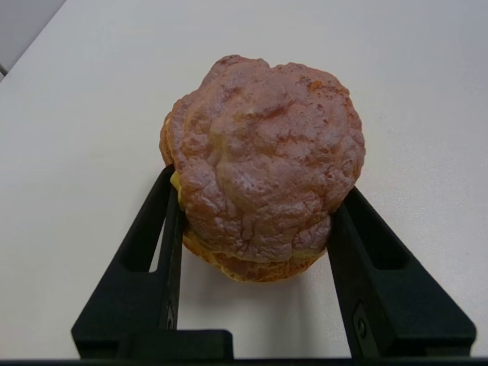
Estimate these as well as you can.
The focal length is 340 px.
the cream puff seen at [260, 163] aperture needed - 66 millimetres.
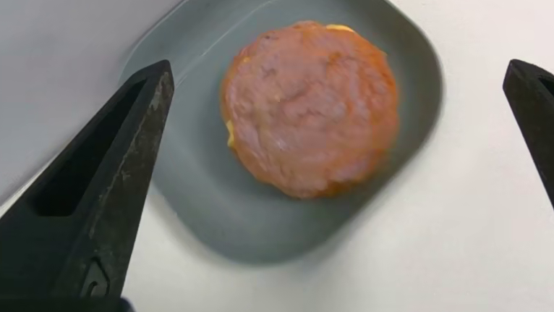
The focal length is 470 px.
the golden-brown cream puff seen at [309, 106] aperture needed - 71 millimetres.
